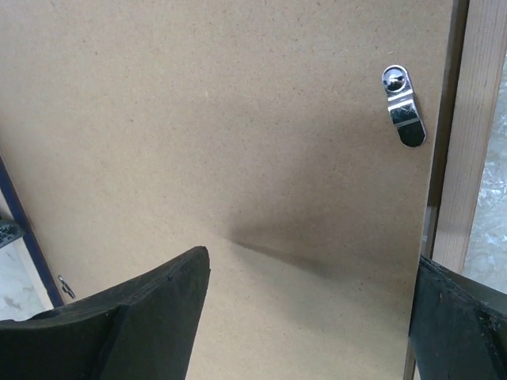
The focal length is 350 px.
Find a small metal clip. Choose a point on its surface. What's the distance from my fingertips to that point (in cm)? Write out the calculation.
Where the fingertips would meet: at (300, 255), depth ≈ 14.8 cm
Small metal clip: at (402, 108), depth ≈ 10.1 cm
Ahead = object depth - fingertip depth = 10.1 - 14.8 = -4.7 cm
Right of the fingertips ≈ 3.1 cm
Down from the fingertips ≈ -5.1 cm
Total distance = sqrt(ahead^2 + right^2 + down^2) = sqrt((-4.7)^2 + 3.1^2 + (-5.1)^2) = 7.6 cm
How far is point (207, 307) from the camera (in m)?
0.19
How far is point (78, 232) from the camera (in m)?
0.24
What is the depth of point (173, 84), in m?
0.14
